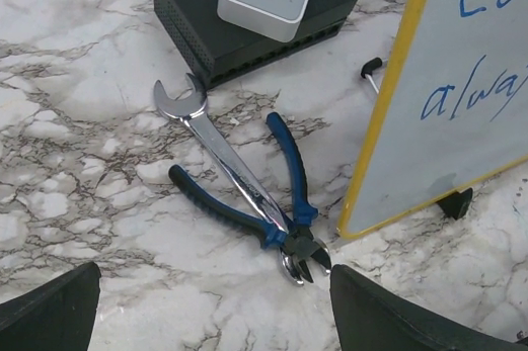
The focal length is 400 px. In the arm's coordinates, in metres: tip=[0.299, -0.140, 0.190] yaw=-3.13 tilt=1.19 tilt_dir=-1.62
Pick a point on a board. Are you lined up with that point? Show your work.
Board: at (464, 109)
Spot straight below the gripper: (191, 314)
Offset right in the image ~ 0.166 m
Offset up in the image ~ 0.119 m
Image right, in the arm's axes = (cos(yaw), sin(yaw)) = (cos(-3.13), sin(-3.13)) = (-1.000, -0.012)
Image up, in the arm's axes = (-sin(yaw), cos(yaw)) = (0.012, -1.000)
Move = offset right * image right + offset up * image up = 0.166 * (-1.000, -0.012) + 0.119 * (0.012, -1.000) = (-0.165, -0.121) m
New position = tip + move = (0.299, -0.140) + (-0.165, -0.121) = (0.134, -0.261) m
Distance to move = sqrt((-0.165)**2 + (-0.121)**2) = 0.205 m
Lined up (within 0.02 m)? 0.205 >= 0.02, so no
